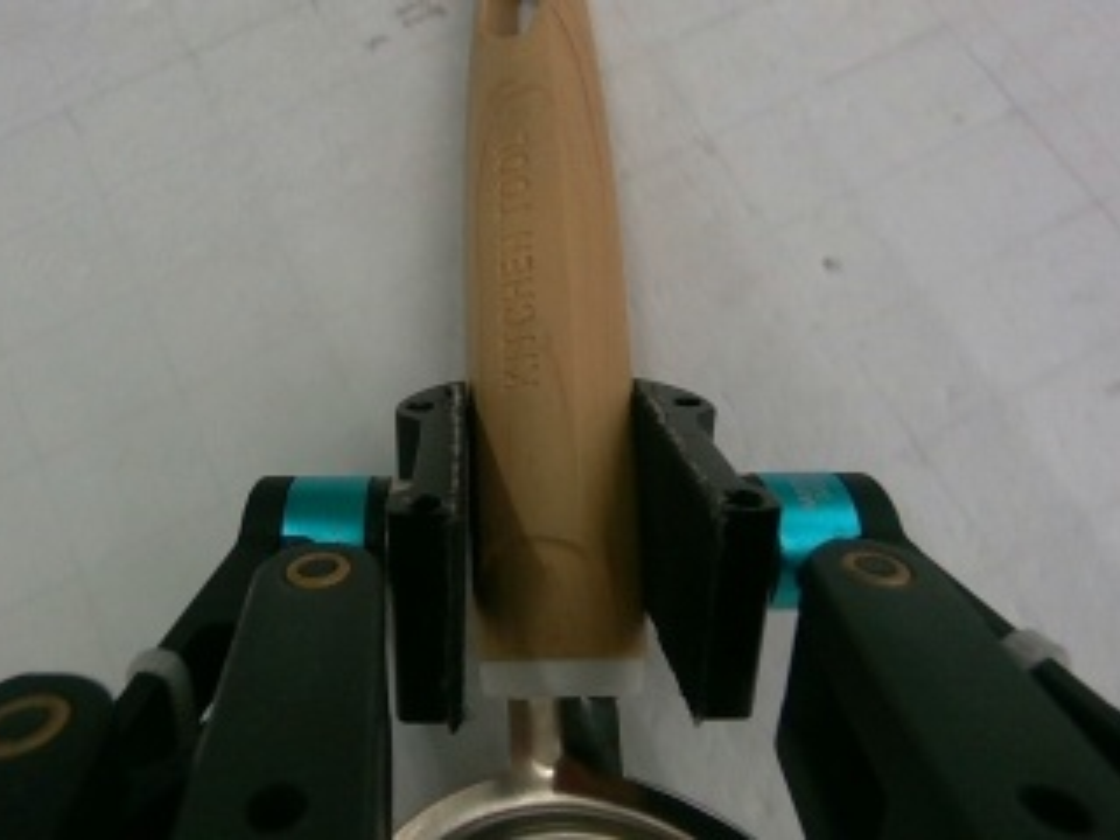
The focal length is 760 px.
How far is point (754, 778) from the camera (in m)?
0.102
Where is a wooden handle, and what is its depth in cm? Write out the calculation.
Position in the image: (547, 309)
Opposite edges: (472, 349), (629, 344)
Size in pixels = √((629 − 472)² + (349 − 344)²) = 157 px
Real size ≈ 1.9 cm
Distance from the camera = focal length × real size / size in pixels = 760 × 1.9 / 157 = 9.2 cm
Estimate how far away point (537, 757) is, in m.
0.084
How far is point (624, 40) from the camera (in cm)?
13.3
